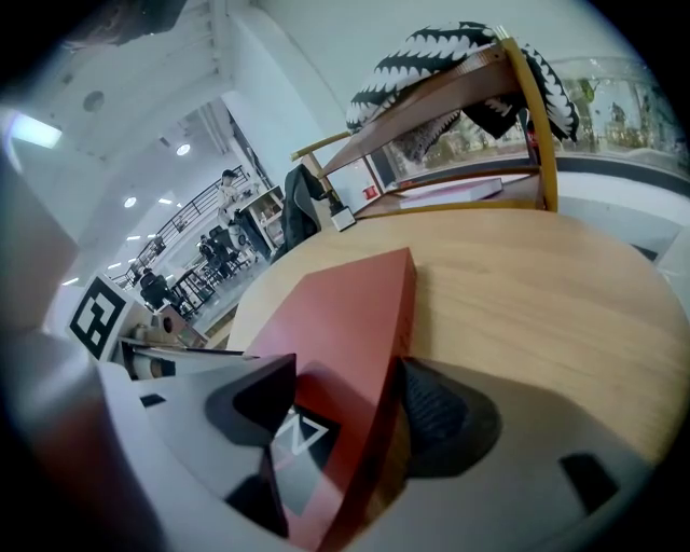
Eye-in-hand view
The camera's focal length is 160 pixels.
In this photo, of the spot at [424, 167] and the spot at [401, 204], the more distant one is the spot at [424, 167].
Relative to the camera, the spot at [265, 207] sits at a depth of 196.0 centimeters.
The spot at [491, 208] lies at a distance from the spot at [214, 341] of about 218.0 centimeters.
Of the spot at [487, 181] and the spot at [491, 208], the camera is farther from the spot at [487, 181].
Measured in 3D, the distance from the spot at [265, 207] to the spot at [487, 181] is 233.9 centimeters.
